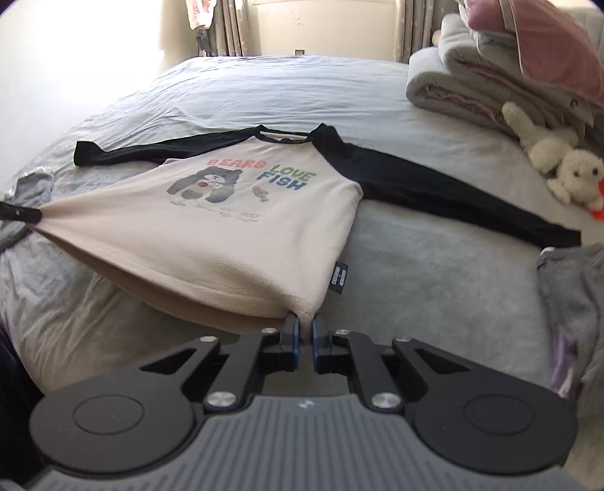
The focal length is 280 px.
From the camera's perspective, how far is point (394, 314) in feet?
0.863

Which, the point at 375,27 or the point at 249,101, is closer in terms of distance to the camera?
the point at 249,101

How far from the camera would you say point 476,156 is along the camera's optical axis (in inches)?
18.97

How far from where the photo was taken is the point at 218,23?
1.869m

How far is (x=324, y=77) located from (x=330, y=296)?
0.930 metres

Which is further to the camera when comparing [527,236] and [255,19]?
[255,19]

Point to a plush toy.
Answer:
[559, 166]

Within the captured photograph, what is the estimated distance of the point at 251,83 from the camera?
2.904 ft

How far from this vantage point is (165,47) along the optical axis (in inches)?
70.85

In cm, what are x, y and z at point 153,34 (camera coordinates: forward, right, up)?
(159.9, -130.0, 186.6)

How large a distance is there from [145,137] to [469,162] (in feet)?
2.503

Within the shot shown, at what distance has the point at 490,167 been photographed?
17.95 inches

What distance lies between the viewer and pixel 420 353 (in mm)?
79

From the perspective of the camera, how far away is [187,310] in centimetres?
18.1

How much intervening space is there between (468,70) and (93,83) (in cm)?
220.8

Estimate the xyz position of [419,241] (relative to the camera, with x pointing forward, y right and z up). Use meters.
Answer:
(0.329, 0.144, 0.011)

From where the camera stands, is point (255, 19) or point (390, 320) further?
point (255, 19)

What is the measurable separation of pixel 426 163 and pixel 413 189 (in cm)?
10.9
